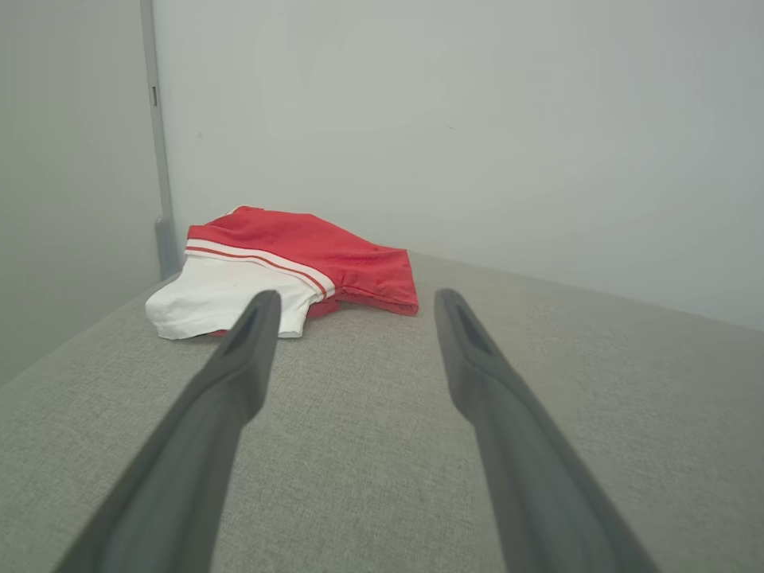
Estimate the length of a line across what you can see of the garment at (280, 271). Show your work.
True size ≈ 22.0 cm
Edges: (182, 273), (411, 270)
Apparent size = √((411 - 182)² + (273 - 270)²) = 229 px
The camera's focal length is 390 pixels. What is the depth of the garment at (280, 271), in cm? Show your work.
Depth = focal length × true size / apparent size = 390 × 22.0 / 229 = 37.5 cm
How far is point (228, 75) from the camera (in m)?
0.743
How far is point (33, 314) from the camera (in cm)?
67.0
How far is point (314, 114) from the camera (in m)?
0.726
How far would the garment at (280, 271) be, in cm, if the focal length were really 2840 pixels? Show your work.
Depth = focal length × true size / apparent size = 2840 × 22.0 / 229 = 272.8 cm
